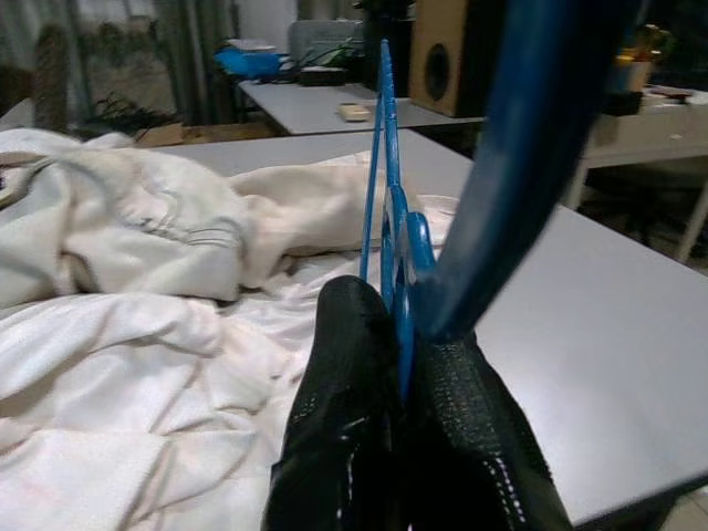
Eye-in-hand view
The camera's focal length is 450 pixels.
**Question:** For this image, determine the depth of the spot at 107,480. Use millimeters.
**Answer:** 150 millimeters

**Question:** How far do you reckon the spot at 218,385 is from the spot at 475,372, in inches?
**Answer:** 6.2 inches

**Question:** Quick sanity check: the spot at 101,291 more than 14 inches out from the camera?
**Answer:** No

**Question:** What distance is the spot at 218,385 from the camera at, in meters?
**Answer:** 0.196 meters

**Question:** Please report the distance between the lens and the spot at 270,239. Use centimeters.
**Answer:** 28.8 centimeters

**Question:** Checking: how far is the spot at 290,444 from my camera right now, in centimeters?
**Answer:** 6.0 centimeters

